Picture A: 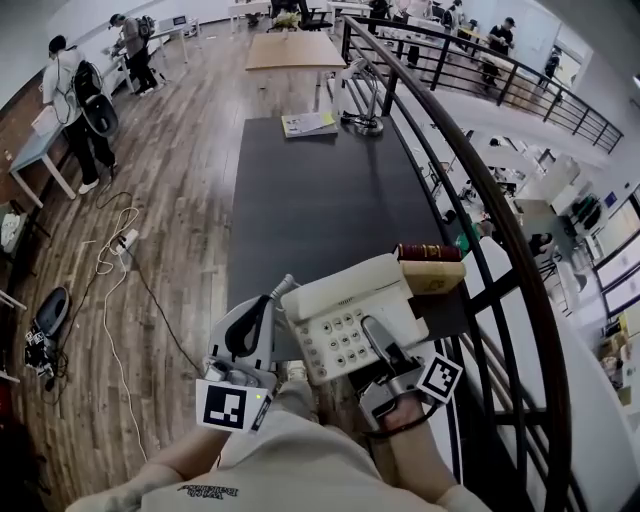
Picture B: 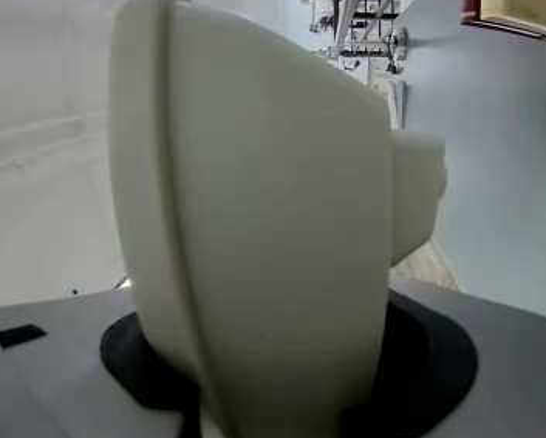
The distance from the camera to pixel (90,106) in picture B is 6.5 ft.
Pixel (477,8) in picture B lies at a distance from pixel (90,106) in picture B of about 10.0 ft.
